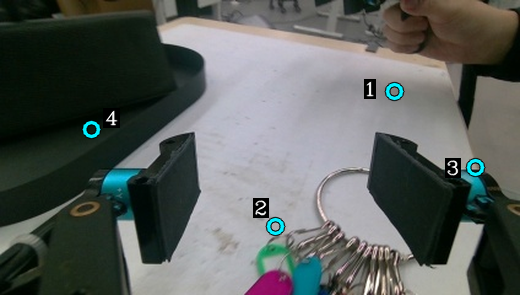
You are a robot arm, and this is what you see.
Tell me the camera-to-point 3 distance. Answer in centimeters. 24.4
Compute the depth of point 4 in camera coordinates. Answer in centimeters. 26.8
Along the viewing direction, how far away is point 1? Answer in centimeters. 35.5
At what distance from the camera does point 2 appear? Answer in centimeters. 18.9
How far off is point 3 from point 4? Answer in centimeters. 37.3
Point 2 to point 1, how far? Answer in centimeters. 27.1
